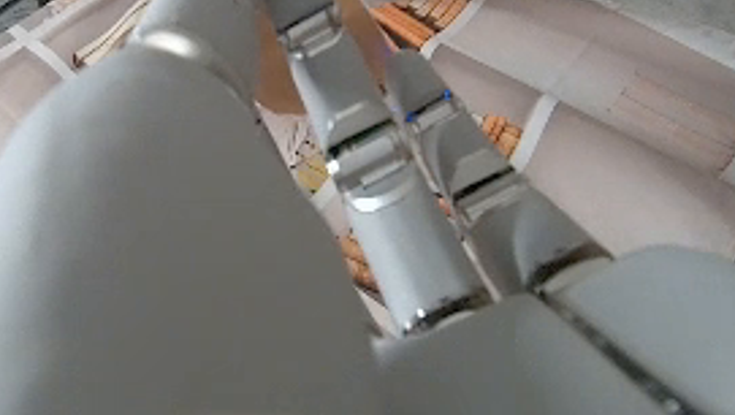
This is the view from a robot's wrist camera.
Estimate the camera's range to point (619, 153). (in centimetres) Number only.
73.7

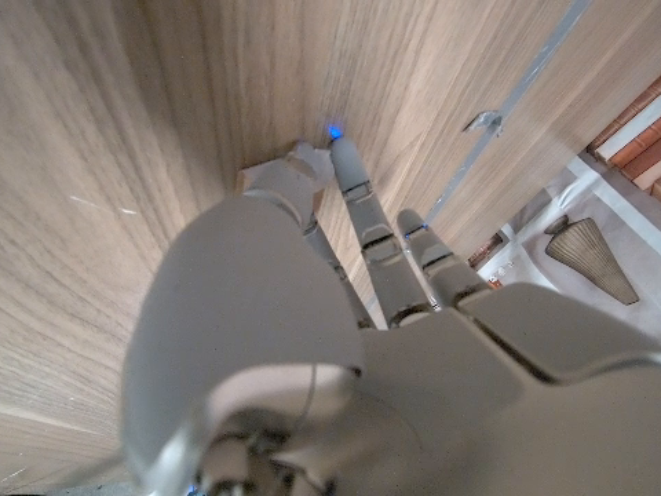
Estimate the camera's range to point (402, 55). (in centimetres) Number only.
13.7

